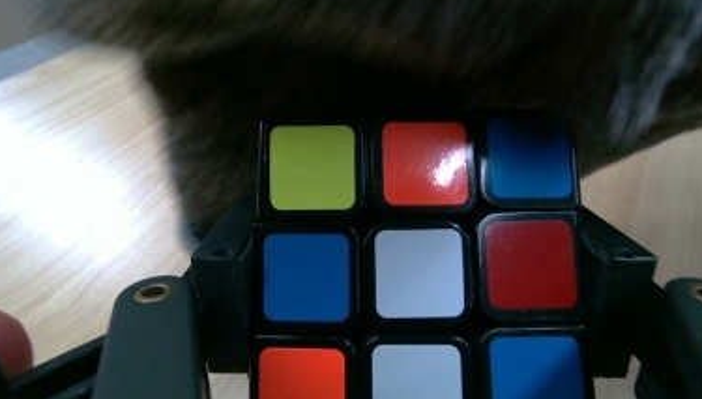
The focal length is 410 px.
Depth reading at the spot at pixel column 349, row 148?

8.3 centimeters

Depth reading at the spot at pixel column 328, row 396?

7.4 centimeters

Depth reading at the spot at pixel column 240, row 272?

7.5 centimeters

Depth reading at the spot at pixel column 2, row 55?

126.2 centimeters

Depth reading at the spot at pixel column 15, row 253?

23.0 centimeters

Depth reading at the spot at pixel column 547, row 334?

7.3 centimeters

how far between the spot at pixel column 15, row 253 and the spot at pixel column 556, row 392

27.6 centimeters

